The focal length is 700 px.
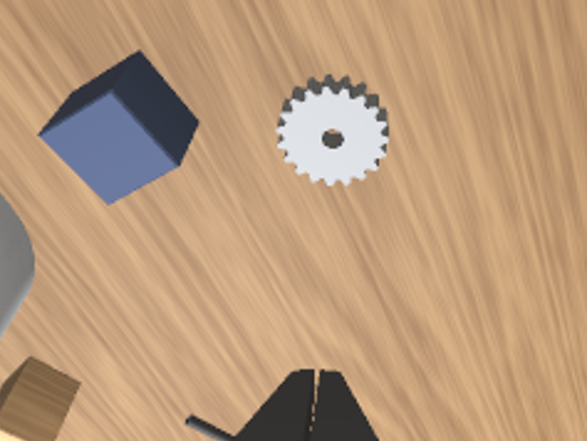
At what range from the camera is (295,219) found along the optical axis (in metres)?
0.29

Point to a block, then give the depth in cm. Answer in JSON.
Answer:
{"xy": [26, 417], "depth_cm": 34.1}

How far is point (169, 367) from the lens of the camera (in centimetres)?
35.9

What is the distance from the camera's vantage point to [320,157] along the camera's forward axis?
0.26m

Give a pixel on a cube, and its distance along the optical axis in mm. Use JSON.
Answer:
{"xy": [122, 130], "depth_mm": 240}

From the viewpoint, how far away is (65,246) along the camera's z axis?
1.043 ft

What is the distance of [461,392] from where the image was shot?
0.35m

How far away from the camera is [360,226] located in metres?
0.29

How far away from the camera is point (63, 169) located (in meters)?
0.29

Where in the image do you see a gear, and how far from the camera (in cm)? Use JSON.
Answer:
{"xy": [333, 147], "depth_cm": 26.1}

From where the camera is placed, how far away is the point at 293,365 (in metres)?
0.35
